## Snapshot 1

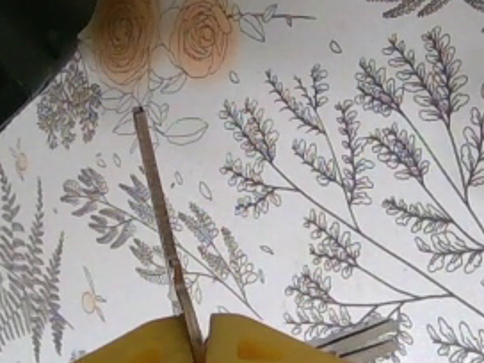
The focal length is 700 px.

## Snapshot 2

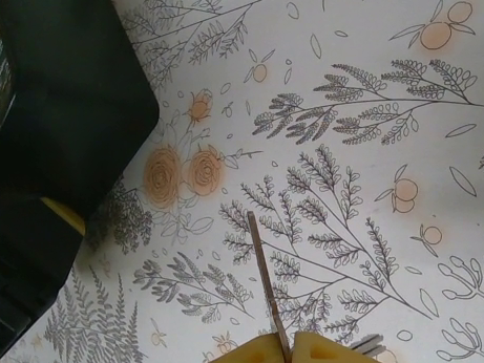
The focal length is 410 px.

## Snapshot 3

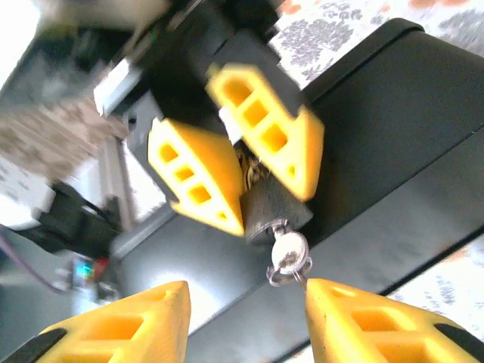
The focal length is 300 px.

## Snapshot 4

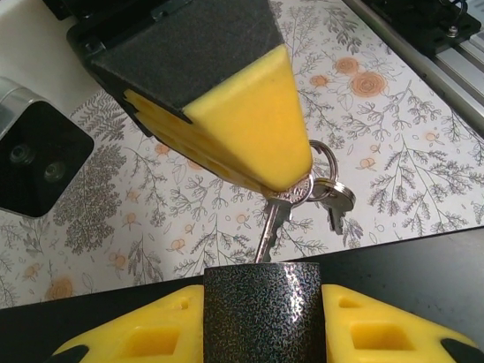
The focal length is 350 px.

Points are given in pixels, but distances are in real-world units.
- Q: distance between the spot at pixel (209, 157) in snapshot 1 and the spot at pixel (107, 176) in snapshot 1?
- 55mm
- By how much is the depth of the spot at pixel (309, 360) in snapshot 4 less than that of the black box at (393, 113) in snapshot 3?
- 62mm
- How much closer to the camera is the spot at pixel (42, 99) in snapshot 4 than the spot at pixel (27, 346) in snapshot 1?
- 182mm
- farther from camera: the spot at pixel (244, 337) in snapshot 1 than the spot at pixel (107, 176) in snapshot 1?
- No
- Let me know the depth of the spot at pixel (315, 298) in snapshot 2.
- 184mm
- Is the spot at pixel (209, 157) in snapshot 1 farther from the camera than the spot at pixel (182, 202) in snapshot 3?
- Yes
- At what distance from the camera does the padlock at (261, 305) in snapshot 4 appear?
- 84mm
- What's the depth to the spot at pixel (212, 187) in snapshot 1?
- 216mm
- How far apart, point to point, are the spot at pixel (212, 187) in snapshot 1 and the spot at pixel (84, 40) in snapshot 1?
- 89mm
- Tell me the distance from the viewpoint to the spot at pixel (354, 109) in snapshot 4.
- 370mm
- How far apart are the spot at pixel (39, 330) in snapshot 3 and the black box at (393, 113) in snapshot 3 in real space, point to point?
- 616mm
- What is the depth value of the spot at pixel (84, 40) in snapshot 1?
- 261mm
